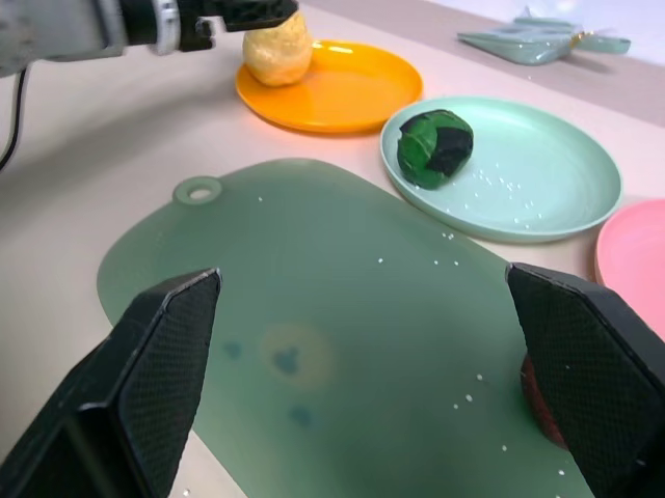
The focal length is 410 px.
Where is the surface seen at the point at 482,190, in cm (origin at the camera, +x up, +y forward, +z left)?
(4.7, 33.4, -12.5)

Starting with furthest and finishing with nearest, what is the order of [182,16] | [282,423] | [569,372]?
[182,16]
[282,423]
[569,372]

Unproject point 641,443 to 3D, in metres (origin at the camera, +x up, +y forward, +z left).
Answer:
(-0.028, 0.059, -0.045)

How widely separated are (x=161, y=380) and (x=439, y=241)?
252 millimetres

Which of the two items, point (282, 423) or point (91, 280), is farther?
point (91, 280)

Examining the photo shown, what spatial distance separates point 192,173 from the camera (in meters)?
0.342

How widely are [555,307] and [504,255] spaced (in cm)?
22.3

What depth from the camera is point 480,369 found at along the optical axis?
0.736 ft

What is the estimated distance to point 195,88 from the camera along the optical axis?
448 millimetres

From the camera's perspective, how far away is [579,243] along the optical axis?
0.975 feet

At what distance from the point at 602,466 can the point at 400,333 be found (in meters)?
0.173

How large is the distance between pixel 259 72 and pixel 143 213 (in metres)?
0.202

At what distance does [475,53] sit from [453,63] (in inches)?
2.10

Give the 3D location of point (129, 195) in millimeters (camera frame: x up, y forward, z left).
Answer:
(41, 319, 156)

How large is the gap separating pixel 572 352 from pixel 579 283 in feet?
0.042

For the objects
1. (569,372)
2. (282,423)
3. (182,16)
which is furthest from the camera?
(182,16)

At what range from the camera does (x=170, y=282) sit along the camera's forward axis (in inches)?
3.26

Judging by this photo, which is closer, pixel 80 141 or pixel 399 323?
pixel 399 323

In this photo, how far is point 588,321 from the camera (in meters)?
0.070

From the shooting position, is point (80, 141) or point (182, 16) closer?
point (182, 16)

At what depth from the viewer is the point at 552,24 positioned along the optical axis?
55.9 centimetres

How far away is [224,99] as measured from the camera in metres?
0.436

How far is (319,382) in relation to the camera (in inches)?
8.58
